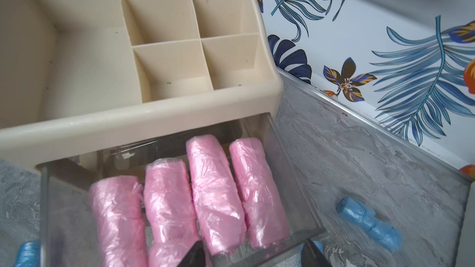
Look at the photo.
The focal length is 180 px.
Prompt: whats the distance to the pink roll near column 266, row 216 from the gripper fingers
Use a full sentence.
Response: The pink roll near column 266, row 216 lies roughly 71 mm from the fingertips.

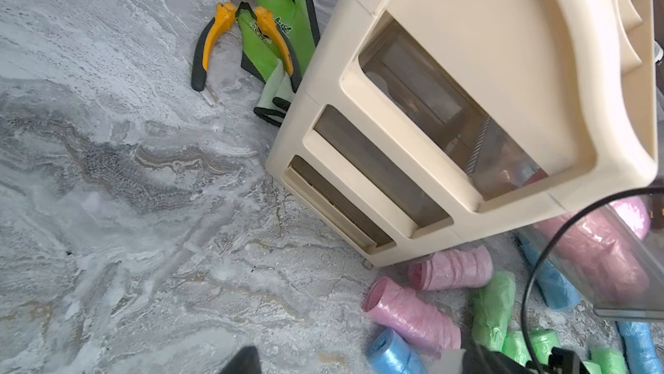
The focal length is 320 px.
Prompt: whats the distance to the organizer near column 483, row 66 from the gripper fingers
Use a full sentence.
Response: The organizer near column 483, row 66 lies roughly 123 mm from the fingertips.

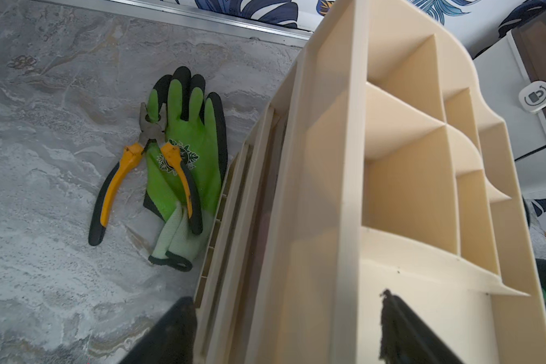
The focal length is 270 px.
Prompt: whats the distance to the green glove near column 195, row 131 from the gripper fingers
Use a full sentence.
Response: The green glove near column 195, row 131 lies roughly 294 mm from the fingertips.

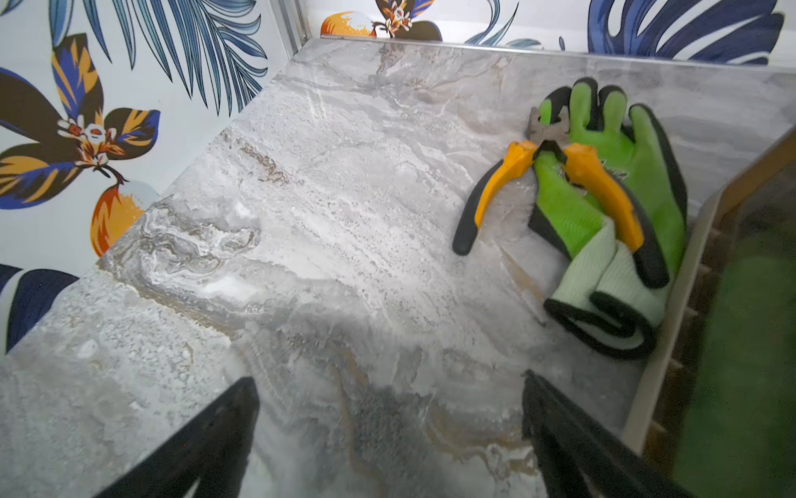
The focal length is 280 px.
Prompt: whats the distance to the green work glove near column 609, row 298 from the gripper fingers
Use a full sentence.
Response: The green work glove near column 609, row 298 lies roughly 115 mm from the fingertips.

